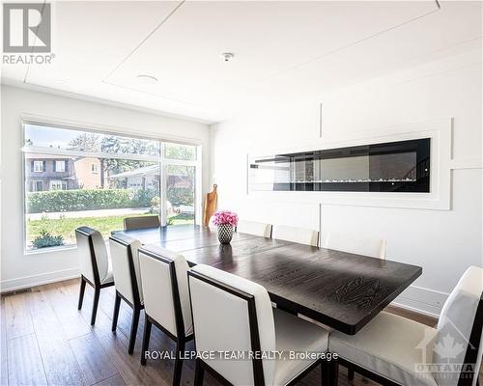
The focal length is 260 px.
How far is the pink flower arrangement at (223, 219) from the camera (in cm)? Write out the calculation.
Opposite edges: (212, 217), (238, 219)
Physical size ≈ 24.4 cm
Apparent size = √((238 − 212)² + (219 − 217)²) = 26 px
Depth = focal length × physical size / apparent size = 260 × 24.4 / 26 = 244.0 cm
